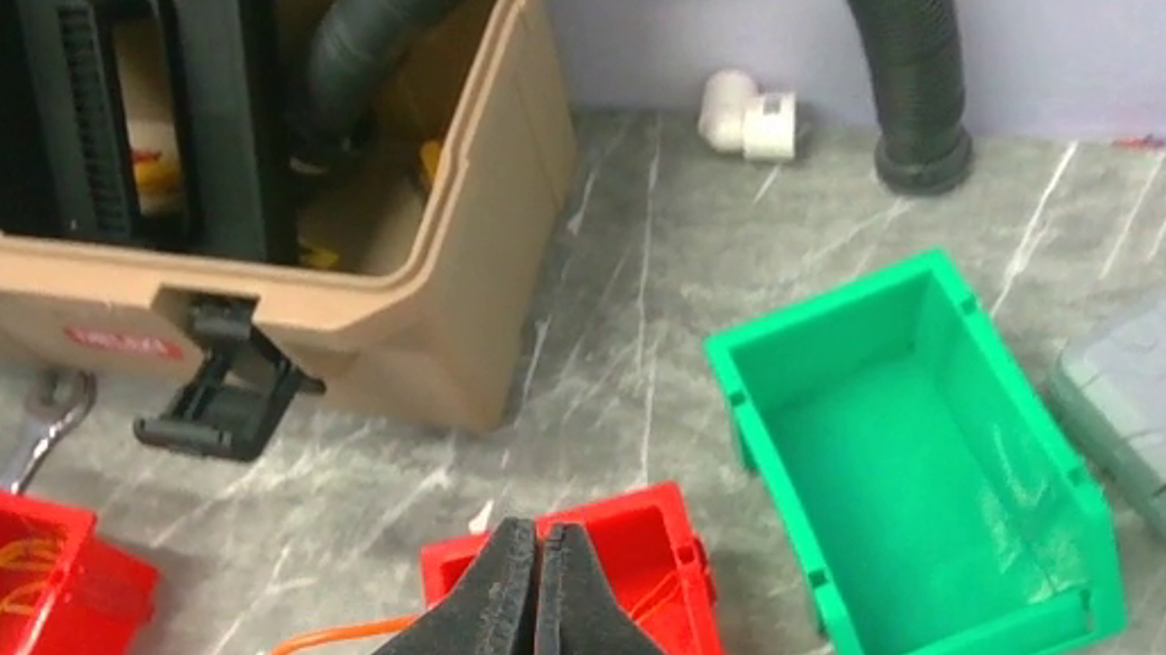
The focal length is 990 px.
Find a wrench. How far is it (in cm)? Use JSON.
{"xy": [57, 404], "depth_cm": 61.6}
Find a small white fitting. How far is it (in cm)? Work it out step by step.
Position in the image: (743, 125)
Edge pixels: (703, 107), (796, 126)
Apparent span = sqrt((796 - 703)**2 + (126 - 107)**2) = 95 px
Actual span ~ 5.7 cm
Distance = focal length * actual span / apparent span = 990 * 5.7 / 95 = 59.4 cm
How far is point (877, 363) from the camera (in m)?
0.509
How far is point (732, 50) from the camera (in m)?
0.571
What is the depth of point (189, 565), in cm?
55.2
